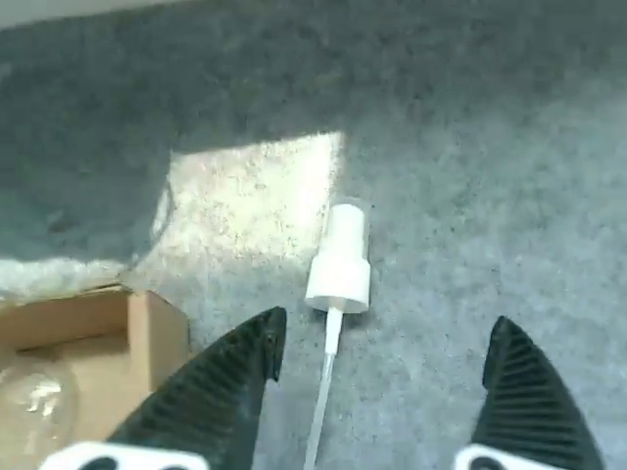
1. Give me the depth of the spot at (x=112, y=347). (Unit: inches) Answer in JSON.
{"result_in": 6.5}
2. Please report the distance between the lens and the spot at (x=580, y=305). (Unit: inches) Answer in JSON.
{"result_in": 6.3}
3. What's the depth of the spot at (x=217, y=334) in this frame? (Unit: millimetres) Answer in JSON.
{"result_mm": 167}
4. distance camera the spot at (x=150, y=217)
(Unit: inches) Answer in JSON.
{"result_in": 7.4}
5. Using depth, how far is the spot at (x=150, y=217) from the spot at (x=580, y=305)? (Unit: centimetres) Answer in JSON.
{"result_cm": 17.3}
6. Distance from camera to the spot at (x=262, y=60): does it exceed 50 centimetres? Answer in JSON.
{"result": false}
